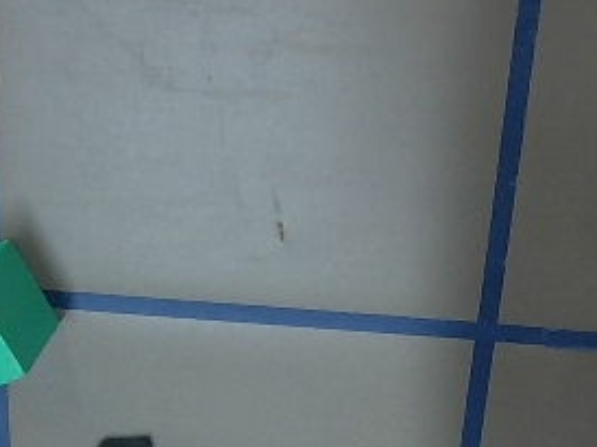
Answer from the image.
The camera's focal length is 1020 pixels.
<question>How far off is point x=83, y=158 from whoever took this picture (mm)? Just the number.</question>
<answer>469</answer>
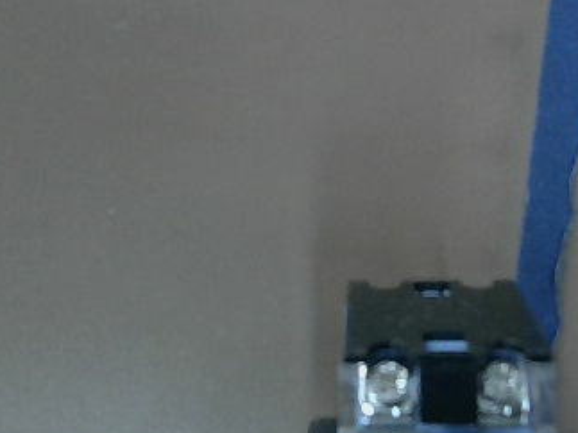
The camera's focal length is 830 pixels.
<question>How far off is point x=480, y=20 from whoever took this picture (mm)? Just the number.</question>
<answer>145</answer>
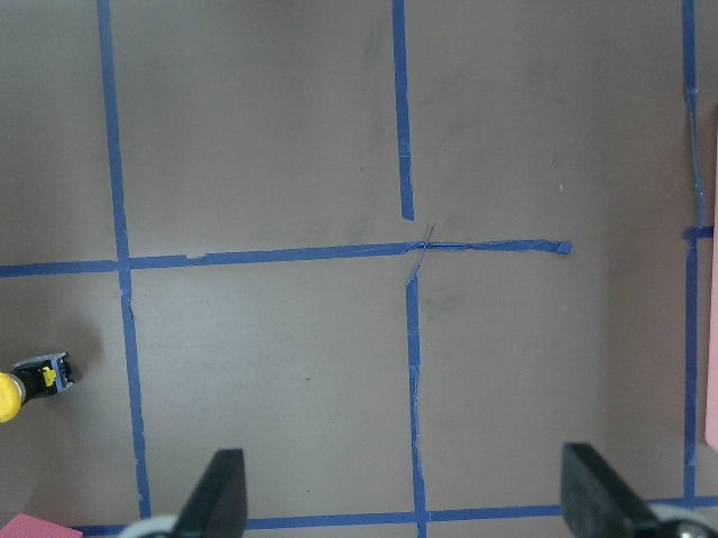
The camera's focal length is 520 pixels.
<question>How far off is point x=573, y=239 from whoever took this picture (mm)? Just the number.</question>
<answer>435</answer>
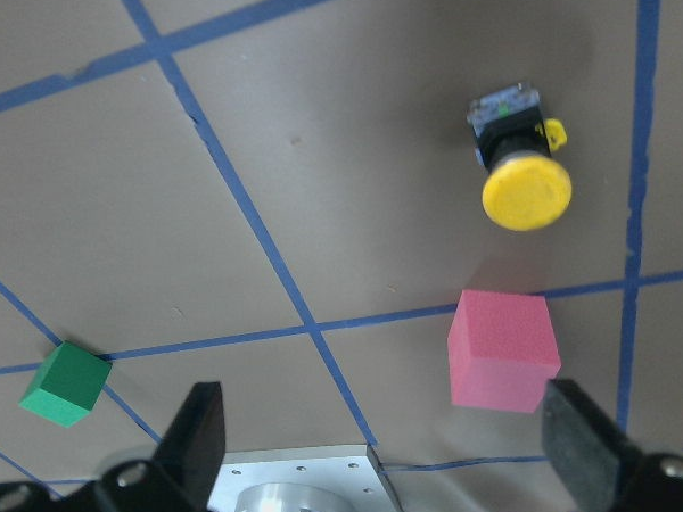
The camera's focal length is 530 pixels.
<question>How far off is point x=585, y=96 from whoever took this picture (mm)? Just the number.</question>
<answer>279</answer>
